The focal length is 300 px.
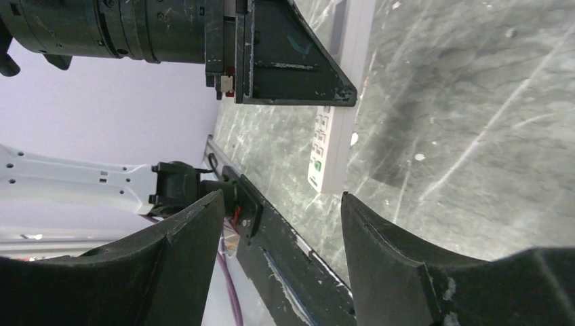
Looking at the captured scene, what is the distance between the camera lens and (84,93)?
611mm

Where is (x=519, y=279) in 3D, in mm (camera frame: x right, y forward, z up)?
(28, 36, -15)

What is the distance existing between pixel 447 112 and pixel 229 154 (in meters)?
0.47

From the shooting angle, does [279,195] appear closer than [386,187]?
No

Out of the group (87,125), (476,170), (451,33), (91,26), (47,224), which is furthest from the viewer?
(47,224)

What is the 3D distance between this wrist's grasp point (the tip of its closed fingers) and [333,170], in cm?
8.1

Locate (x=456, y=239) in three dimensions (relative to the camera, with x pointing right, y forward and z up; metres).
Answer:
(0.107, 0.191, -0.051)

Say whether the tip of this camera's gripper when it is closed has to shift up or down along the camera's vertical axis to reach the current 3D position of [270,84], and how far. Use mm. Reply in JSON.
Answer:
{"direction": "up", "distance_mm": 67}

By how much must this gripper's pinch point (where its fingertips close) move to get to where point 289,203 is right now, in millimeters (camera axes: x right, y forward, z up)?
(1, 232, -35)

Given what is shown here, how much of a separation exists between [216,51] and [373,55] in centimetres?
16.9

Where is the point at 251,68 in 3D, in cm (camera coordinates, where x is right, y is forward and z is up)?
(-2.3, 16.8, 5.3)

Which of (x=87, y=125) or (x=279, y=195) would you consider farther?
(x=87, y=125)

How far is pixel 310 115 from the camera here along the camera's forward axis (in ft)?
1.19

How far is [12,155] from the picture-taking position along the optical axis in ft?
1.11

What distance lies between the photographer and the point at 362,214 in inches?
4.37

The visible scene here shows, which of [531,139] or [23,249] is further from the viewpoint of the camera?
[23,249]

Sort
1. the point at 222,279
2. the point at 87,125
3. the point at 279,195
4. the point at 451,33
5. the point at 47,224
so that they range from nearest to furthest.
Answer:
the point at 451,33 → the point at 279,195 → the point at 222,279 → the point at 87,125 → the point at 47,224

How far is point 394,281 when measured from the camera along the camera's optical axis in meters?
0.07

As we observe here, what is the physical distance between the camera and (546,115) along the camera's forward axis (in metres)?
0.16

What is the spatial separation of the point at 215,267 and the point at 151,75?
1.449 ft

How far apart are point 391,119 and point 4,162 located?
0.42 metres

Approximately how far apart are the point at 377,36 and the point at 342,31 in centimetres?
9.1

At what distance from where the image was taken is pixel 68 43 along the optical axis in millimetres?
166

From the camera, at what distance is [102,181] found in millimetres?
383

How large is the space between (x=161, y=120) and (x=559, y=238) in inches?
28.46

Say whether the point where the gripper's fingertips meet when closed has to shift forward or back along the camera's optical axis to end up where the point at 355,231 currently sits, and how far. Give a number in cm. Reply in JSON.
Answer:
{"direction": "back", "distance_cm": 3.8}

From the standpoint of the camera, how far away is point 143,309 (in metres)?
0.07
